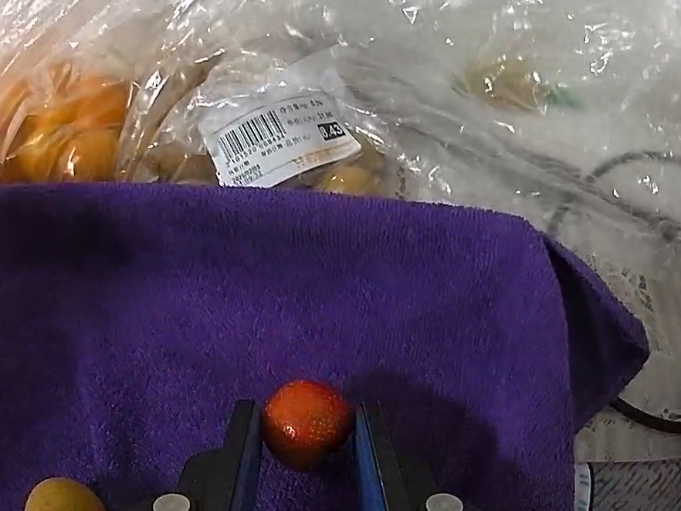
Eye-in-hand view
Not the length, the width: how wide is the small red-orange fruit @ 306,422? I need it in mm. 22 millimetres.
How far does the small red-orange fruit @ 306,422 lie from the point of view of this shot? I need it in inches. 4.3 inches.
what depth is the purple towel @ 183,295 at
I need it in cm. 16.1 centimetres.
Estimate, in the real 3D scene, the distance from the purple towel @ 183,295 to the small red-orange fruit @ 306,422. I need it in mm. 74 millimetres.
